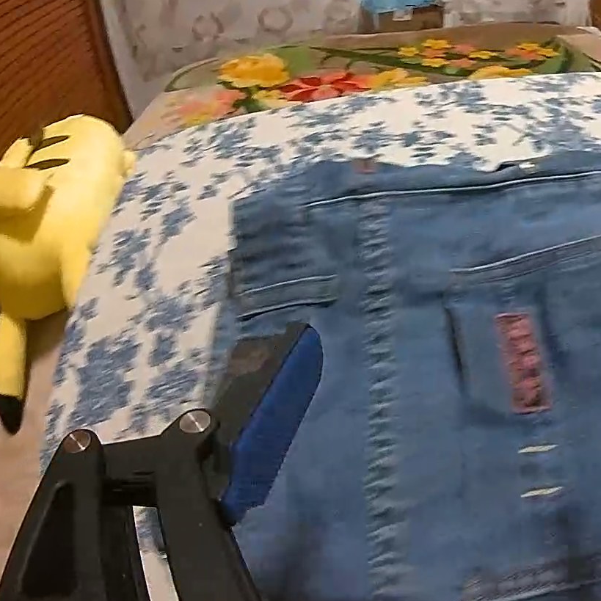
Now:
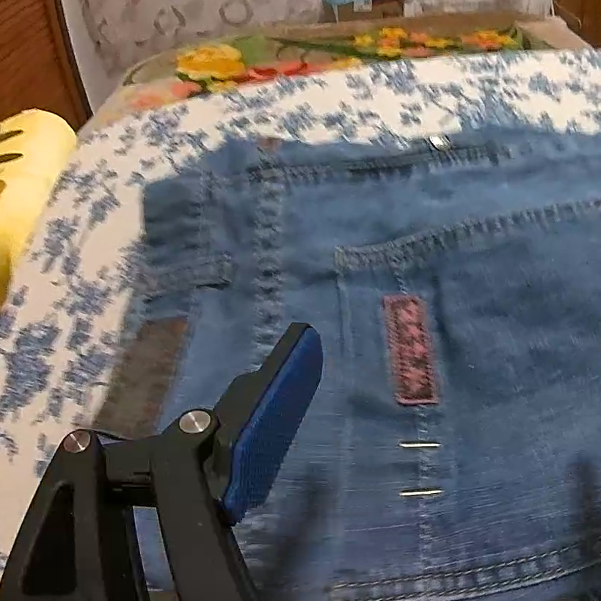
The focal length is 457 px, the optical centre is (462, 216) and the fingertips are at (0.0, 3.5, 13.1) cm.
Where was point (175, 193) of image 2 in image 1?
[271, 212]
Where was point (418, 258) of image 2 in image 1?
[522, 277]
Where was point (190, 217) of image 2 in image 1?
[290, 237]
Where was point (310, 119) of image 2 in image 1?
[385, 137]
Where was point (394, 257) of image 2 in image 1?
[500, 276]
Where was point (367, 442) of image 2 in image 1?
[486, 449]
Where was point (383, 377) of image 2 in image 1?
[497, 388]
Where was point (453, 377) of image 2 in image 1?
[563, 385]
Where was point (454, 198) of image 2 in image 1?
[548, 219]
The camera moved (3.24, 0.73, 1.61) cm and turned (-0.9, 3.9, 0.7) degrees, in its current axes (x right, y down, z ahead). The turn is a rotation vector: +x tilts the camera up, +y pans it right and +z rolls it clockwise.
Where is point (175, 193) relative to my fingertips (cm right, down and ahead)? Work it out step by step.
Match in image 1: (271, 212)
Lens distortion: too large to triangulate
Estimated depth ≈ 20.8 cm
Right of the camera ≈ -15.3 cm
Down from the camera ≈ -1.2 cm
From the fingertips = (right, down, depth) − fingertips = (-15.3, -1.2, 20.8) − (0.0, 3.5, 13.1) = (-15.3, -4.7, 7.7) cm
Is that point where the fingertips would close? no
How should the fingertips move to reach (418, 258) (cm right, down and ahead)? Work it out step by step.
Match in image 1: (522, 277)
Lens distortion: small
Without the rotation = (522, 277) rotated by (0.9, -3.9, -0.7) degrees = (491, 269)
Disparity in x = 491 − 418 = 73 px
Pixels from centre = 491 − 462 = 29 px
Depth = (focal length × move right − pixels from centre × move ahead) / disparity = (457 × 3.24 − 29 × 1.61) / 73 = (1480.68 − 46.69) / 73 = 1433.99 / 73 = 19.6 cm
Right of the camera = (x − centre x) × depth / focal length = (418 − 462) × 19.6 / 457 = -1.9 cm
Down from the camera = (y − centre y) × depth / focal length = (258 − 216) × 19.6 / 457 = 1.8 cm
From the fingertips = (right, down, depth) − fingertips = (-1.9, 1.8, 19.6) − (0.0, 3.5, 13.1) = (-1.9, -1.7, 6.5) cm
Is that point where the fingertips would close? no
